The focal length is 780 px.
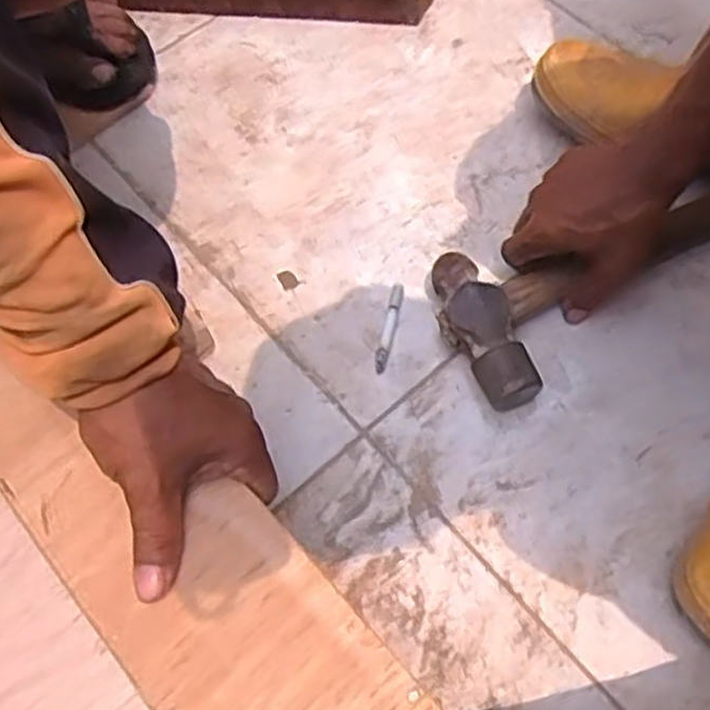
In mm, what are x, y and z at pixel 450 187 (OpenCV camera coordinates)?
(78, -136, 618)

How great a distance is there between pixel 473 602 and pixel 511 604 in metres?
0.02

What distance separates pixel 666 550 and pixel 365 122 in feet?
1.33

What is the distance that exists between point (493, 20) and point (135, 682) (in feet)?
1.97

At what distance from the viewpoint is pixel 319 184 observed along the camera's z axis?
0.63m

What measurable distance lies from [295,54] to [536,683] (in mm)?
541

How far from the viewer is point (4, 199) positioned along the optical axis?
315 mm

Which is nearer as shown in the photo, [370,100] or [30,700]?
[30,700]

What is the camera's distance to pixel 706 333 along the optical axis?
0.55 meters

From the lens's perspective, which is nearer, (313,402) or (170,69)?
(313,402)

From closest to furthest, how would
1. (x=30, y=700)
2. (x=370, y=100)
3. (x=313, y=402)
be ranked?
(x=30, y=700)
(x=313, y=402)
(x=370, y=100)

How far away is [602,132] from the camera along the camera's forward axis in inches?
22.28

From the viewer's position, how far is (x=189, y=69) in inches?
27.45

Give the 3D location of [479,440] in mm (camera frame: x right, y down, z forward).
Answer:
(86, 58, 530)

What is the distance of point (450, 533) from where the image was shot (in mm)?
507

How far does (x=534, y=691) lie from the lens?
1.524 ft

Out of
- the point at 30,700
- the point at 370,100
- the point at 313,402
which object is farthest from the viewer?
the point at 370,100

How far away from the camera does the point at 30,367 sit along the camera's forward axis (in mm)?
351

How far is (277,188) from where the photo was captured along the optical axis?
0.63 metres

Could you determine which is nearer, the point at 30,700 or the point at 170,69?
the point at 30,700

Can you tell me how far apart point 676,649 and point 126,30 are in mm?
633

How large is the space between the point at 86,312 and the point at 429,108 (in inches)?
16.07

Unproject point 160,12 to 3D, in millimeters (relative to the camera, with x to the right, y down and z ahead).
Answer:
(-177, -316, 714)
